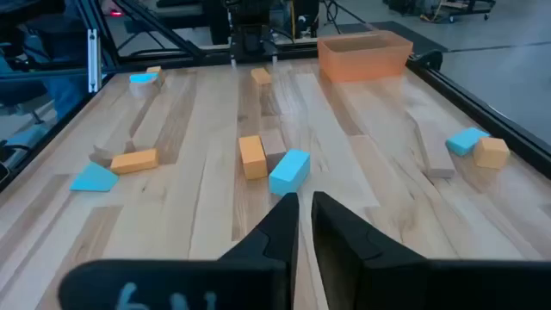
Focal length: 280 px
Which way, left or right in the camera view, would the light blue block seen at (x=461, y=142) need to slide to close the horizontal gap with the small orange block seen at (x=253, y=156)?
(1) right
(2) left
(2)
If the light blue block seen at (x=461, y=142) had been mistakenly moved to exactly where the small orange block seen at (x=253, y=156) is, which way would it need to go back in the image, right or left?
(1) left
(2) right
(2)
